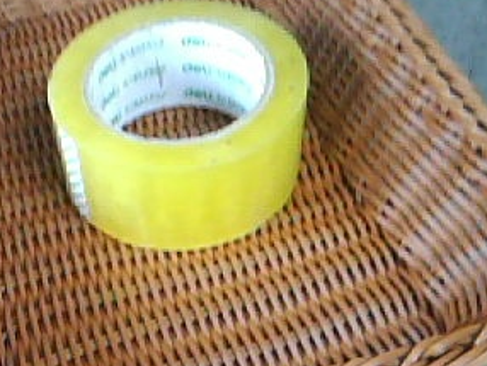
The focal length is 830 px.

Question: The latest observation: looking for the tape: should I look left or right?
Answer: left

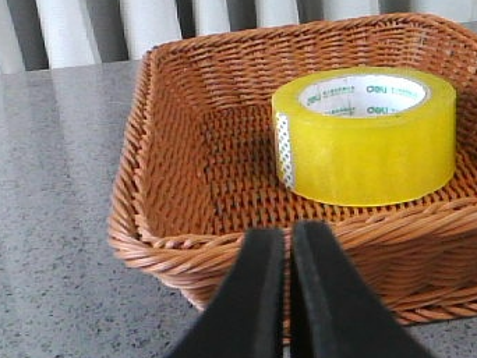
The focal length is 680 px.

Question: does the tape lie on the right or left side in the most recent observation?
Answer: right

